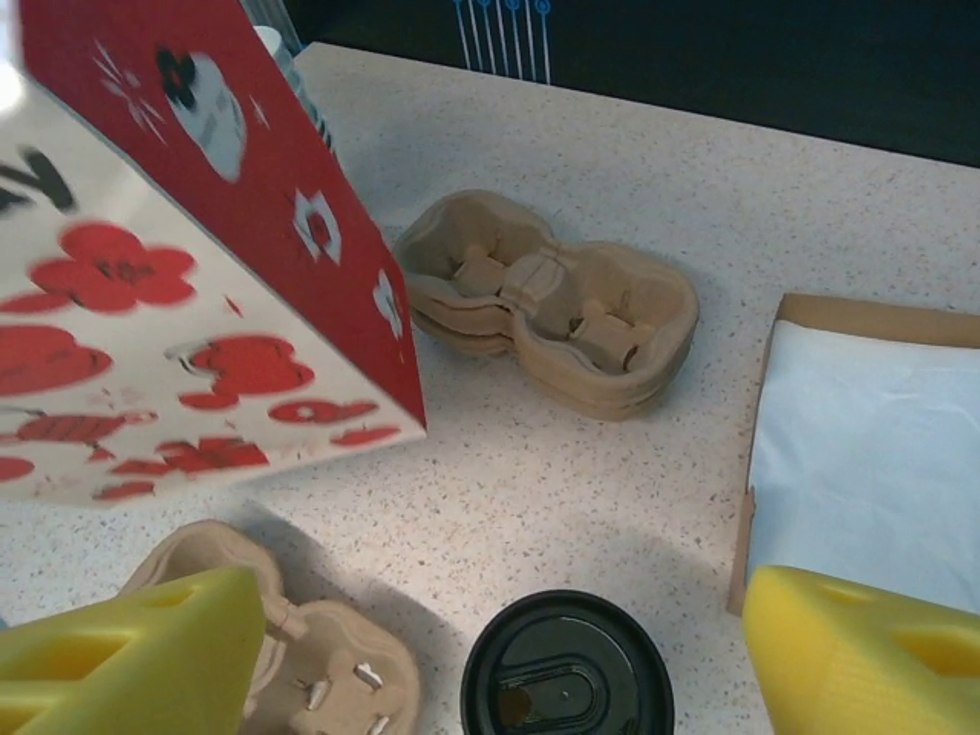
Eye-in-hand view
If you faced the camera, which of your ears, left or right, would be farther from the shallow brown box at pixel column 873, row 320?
right
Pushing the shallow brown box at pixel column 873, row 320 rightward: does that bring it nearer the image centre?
no
